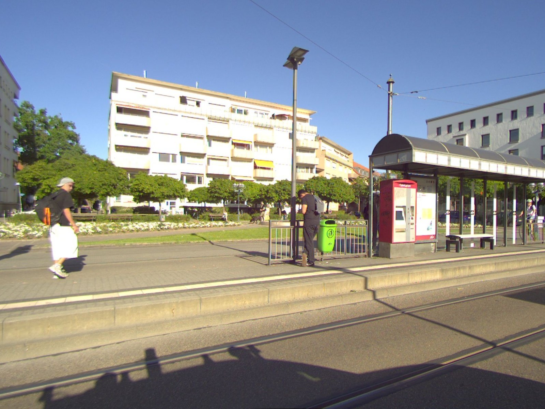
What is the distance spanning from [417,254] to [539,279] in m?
2.65

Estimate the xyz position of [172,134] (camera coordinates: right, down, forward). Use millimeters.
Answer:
(-14384, -9775, 49498)

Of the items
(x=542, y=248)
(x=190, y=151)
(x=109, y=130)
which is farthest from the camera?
(x=190, y=151)

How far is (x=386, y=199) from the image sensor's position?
330 inches

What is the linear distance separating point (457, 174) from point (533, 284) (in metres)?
4.62

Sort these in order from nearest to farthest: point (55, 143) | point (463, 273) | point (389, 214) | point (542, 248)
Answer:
point (463, 273), point (389, 214), point (542, 248), point (55, 143)

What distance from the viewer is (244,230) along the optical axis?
59.9ft

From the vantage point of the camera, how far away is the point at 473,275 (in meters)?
6.98

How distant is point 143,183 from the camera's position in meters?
31.4

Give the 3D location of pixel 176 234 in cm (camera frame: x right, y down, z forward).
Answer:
(-436, 133, 1567)

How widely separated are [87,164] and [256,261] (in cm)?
2864

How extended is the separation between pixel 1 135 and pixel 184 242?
44432 millimetres

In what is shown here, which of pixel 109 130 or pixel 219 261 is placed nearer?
pixel 219 261

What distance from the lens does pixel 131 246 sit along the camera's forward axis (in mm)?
11958

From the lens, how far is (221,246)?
11.2m

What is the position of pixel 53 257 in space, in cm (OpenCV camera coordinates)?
(-362, 85, 578)

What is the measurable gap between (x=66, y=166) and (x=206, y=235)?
68.3 feet

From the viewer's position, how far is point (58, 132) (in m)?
64.3

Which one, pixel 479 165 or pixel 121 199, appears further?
pixel 121 199

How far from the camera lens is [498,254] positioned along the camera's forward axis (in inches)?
331

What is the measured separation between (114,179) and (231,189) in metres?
11.1

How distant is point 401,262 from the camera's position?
7055 millimetres

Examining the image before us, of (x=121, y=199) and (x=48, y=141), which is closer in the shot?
(x=121, y=199)
